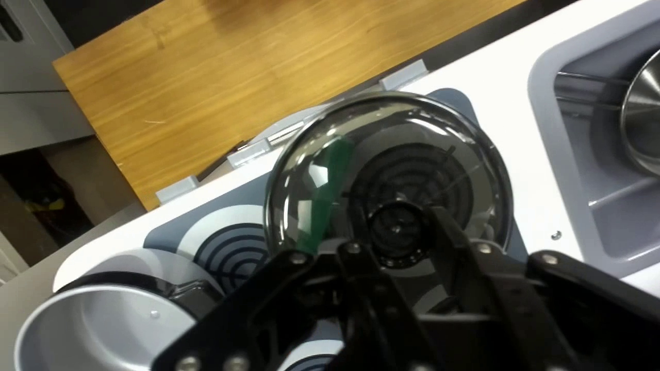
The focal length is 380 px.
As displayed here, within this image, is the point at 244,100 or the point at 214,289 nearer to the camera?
the point at 214,289

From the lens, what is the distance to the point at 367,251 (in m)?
0.125

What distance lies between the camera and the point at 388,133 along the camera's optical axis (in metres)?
0.174

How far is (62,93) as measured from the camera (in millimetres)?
932

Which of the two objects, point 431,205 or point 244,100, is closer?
point 431,205

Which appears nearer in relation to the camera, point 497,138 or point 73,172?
point 497,138

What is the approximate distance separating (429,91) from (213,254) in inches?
7.71

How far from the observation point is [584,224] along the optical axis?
28.0 centimetres

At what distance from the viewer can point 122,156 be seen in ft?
2.645

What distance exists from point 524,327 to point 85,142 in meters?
1.122

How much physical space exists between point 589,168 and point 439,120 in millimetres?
252

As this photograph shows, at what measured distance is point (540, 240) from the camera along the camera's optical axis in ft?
0.931

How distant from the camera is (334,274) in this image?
12.1 centimetres

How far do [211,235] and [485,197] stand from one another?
0.193m

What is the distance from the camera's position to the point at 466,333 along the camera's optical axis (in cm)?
9.1

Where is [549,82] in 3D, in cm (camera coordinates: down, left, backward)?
(-7.0, -14.7, -25.2)

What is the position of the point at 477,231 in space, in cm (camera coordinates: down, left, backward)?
(2.1, -7.1, -18.2)

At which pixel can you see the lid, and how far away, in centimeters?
[428,121], 17.3 centimeters
